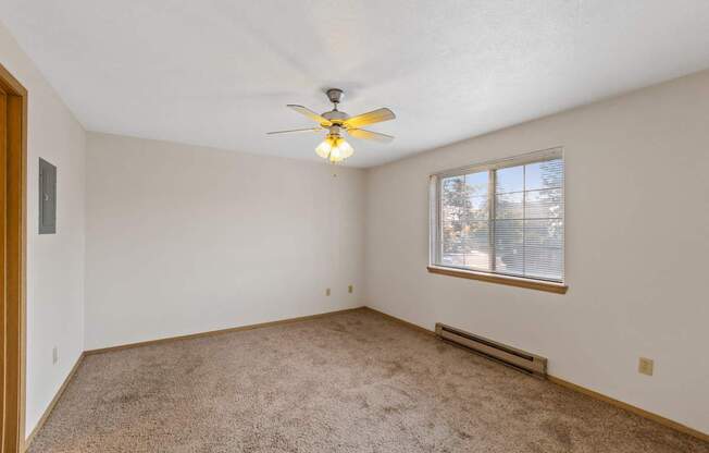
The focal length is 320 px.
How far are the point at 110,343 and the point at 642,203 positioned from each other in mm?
5100

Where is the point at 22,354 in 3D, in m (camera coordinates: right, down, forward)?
(-1.93, 0.74, 1.86)

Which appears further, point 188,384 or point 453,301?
point 453,301

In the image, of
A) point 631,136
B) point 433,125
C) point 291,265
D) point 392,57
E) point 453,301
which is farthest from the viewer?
point 291,265

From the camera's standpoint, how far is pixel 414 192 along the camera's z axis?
439 cm

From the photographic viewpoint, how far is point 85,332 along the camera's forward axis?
3.38 metres

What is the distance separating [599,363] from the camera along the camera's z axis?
253 cm

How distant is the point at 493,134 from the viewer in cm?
337

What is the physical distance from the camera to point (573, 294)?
270 cm

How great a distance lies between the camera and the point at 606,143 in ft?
8.29

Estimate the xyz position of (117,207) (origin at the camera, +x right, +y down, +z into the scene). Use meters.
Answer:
(-2.60, -0.21, 3.53)

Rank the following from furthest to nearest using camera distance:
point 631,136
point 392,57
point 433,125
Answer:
point 433,125 → point 631,136 → point 392,57

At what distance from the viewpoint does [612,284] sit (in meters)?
2.48

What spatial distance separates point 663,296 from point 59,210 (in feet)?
14.9

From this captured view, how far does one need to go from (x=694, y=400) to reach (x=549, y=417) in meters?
0.88

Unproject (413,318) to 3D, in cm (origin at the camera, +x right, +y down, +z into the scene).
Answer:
(81, 125, 436)

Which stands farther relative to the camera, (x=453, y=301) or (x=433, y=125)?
(x=453, y=301)

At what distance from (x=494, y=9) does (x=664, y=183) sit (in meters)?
1.82

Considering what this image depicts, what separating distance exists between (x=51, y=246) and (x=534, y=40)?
3457mm

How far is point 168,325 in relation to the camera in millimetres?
3797

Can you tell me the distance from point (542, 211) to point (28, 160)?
12.8 ft

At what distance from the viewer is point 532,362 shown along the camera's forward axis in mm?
2918

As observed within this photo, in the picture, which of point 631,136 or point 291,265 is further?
point 291,265
